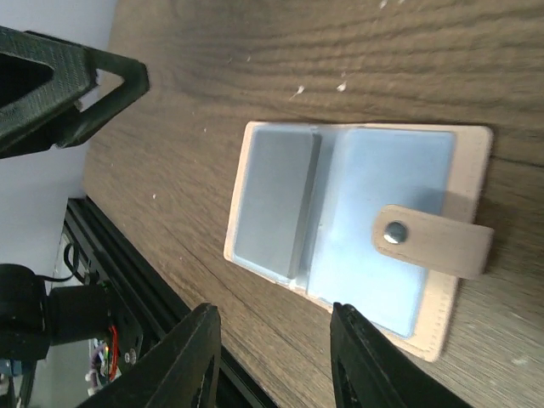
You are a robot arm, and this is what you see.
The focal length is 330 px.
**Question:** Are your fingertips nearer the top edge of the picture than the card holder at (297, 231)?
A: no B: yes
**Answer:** A

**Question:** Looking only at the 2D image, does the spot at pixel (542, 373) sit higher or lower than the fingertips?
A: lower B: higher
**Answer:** A

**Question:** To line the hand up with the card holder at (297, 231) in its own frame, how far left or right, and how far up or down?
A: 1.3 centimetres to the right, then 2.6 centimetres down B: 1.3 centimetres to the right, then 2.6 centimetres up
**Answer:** A

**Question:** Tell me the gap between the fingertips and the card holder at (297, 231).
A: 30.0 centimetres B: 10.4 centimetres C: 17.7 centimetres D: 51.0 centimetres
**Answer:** B

